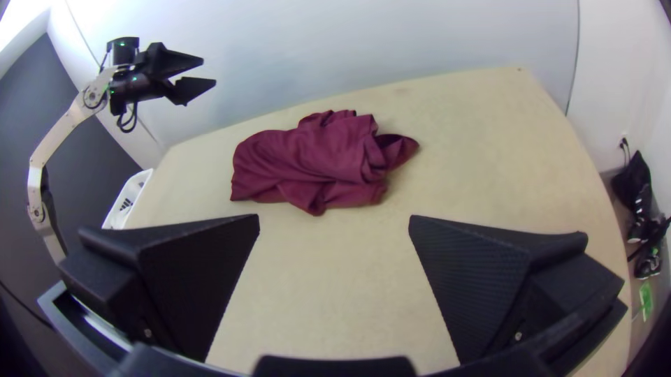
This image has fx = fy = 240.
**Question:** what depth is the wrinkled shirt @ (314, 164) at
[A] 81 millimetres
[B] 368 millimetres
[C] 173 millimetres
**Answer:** B

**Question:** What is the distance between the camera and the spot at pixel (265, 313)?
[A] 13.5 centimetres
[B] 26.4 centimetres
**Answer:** B

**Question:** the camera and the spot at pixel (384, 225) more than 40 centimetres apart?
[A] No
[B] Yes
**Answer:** A

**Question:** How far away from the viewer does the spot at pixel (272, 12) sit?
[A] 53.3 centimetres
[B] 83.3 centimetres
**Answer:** A

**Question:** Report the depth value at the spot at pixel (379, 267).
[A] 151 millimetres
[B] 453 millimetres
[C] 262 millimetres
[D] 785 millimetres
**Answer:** C

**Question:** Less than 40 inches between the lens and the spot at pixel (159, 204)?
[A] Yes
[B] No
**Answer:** A

